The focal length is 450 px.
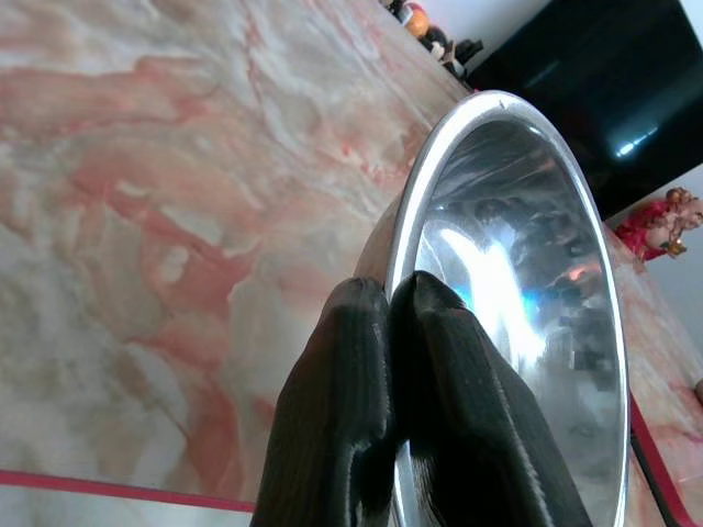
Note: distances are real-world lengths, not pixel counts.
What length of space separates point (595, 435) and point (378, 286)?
0.550 ft

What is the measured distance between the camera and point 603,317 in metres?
0.21

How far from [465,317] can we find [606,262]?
0.17 m

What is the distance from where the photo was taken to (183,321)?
0.660ft

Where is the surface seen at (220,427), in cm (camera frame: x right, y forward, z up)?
(-5.6, 18.7, -6.9)

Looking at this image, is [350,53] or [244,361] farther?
[350,53]

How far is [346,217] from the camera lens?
0.34 metres

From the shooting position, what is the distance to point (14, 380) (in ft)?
0.48

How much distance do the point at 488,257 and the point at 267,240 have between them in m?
0.13

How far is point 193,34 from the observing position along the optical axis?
0.33m

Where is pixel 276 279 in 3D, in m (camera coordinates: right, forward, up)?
(-0.044, 0.256, -0.009)

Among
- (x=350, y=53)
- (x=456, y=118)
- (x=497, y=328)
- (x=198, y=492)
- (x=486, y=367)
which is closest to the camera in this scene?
(x=486, y=367)

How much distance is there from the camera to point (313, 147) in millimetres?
366

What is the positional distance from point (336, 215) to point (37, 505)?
0.797 feet

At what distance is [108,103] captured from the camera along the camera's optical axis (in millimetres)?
239

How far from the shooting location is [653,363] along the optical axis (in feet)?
2.72

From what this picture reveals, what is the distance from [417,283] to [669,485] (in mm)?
676

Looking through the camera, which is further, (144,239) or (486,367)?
(144,239)

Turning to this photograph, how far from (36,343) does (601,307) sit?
9.37 inches

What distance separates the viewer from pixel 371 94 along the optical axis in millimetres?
530

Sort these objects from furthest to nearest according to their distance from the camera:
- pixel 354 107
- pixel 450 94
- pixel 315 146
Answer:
pixel 450 94, pixel 354 107, pixel 315 146

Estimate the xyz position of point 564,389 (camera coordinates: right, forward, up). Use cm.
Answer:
(10.0, 21.0, -6.0)

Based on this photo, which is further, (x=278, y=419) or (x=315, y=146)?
(x=315, y=146)
